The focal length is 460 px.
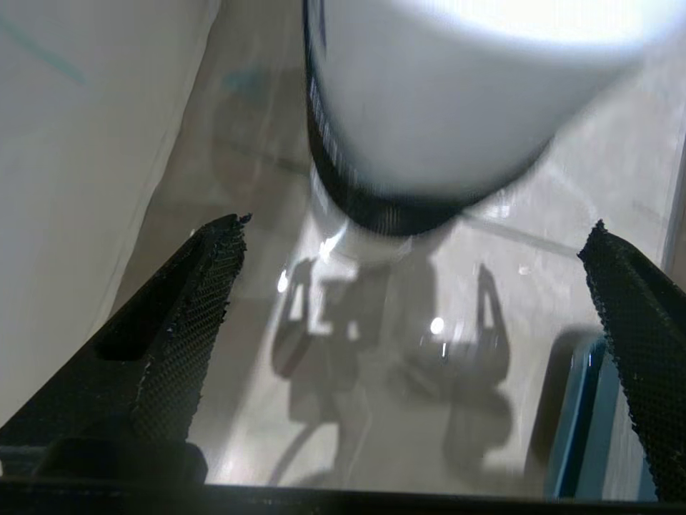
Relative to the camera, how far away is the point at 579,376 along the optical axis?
21.3 centimetres

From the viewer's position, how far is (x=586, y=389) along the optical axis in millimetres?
214

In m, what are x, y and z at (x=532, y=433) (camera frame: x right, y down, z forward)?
(0.087, 0.081, 0.205)

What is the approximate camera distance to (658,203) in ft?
0.709

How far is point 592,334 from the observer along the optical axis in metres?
0.212

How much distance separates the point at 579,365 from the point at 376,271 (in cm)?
10.8

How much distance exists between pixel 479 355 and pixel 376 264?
0.065 metres

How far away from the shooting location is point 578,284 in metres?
0.215

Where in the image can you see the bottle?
(441, 106)

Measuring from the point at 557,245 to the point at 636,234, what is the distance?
0.047 m

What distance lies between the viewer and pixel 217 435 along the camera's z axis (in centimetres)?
20.5

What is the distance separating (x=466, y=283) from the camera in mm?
216

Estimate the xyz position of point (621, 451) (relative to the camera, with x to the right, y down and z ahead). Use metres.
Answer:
(0.122, 0.085, 0.192)

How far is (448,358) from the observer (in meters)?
0.215
